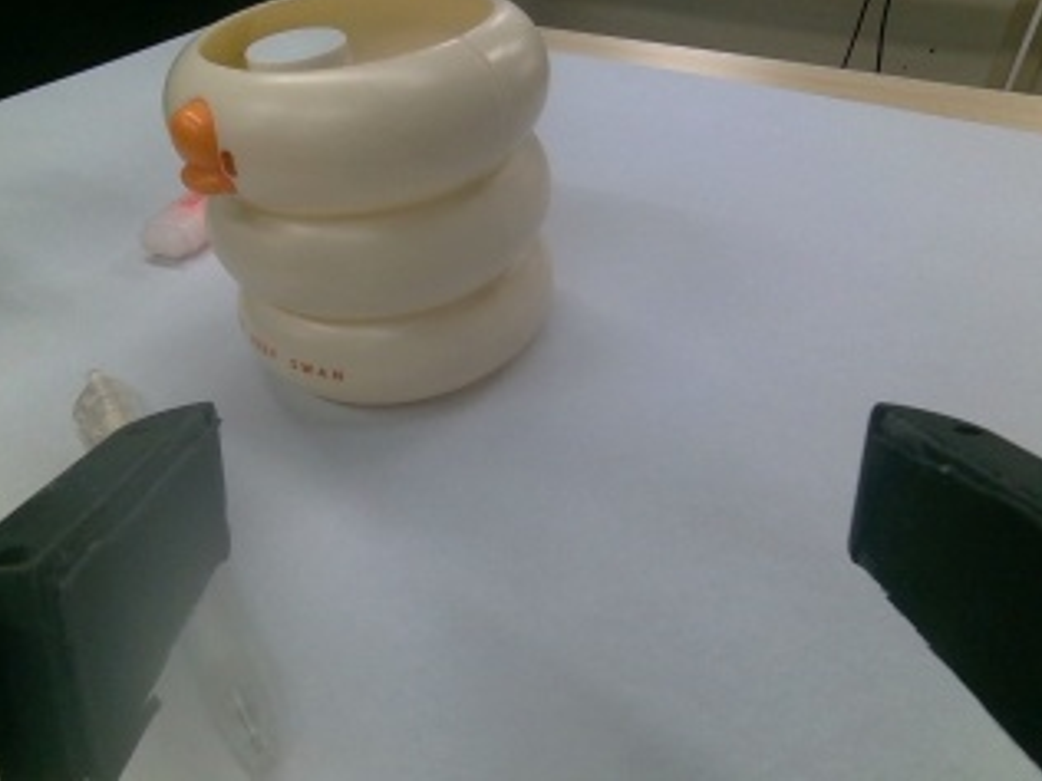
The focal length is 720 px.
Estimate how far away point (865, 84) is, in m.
0.422
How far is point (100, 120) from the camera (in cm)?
43.5
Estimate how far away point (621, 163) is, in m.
0.325
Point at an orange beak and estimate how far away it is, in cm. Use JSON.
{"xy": [209, 169], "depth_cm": 16.7}
